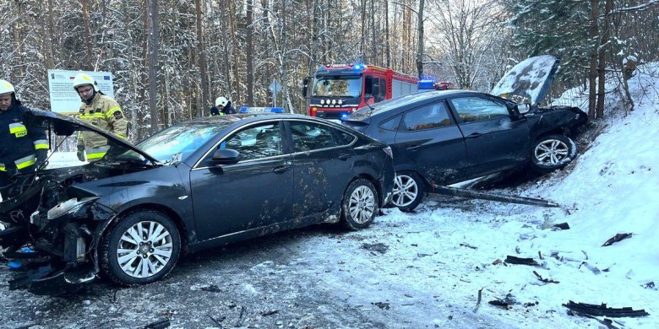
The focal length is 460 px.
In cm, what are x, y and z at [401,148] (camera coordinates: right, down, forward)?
(104, -24, 668)

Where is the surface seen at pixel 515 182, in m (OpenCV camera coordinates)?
(3.24, 0.32, 8.05)

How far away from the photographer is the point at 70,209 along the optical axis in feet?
12.2

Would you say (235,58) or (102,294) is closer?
(102,294)

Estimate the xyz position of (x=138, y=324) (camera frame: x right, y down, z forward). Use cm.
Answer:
(-137, 116, 334)

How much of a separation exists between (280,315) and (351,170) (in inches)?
98.6

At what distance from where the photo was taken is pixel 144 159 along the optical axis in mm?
4320

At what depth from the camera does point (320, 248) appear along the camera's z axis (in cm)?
521

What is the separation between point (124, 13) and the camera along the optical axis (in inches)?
993

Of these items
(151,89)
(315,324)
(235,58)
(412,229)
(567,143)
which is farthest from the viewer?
(235,58)

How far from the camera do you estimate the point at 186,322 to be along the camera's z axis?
3.39m

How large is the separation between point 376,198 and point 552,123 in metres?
3.59

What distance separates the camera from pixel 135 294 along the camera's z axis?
12.5 ft

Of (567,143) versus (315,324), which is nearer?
(315,324)

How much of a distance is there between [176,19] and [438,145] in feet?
89.0

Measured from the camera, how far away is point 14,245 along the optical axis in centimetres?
427

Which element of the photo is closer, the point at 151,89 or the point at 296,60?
the point at 151,89

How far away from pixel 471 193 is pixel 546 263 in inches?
86.9

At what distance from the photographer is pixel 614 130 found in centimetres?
742

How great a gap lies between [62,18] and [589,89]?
1107 inches

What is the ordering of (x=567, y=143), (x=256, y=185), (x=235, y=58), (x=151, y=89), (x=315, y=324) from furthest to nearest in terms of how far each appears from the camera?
(x=235, y=58) > (x=151, y=89) > (x=567, y=143) > (x=256, y=185) > (x=315, y=324)

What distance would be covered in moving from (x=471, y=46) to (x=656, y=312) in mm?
33811

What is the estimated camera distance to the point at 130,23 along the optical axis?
2558cm
